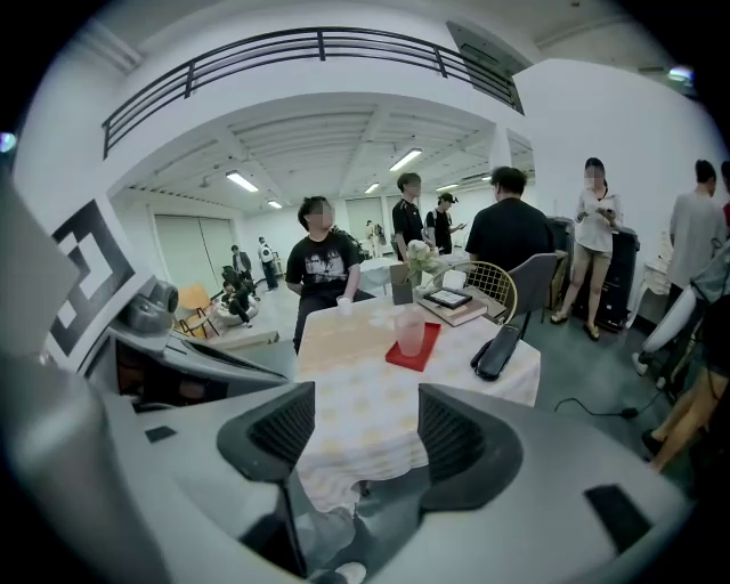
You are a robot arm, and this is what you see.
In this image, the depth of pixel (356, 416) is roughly 290 mm.
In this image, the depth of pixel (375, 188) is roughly 4546 mm.
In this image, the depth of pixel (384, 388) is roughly 346 mm.
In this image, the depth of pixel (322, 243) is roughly 1107 mm.
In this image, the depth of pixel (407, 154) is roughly 2591 mm.
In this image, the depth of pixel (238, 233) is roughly 4324 mm.
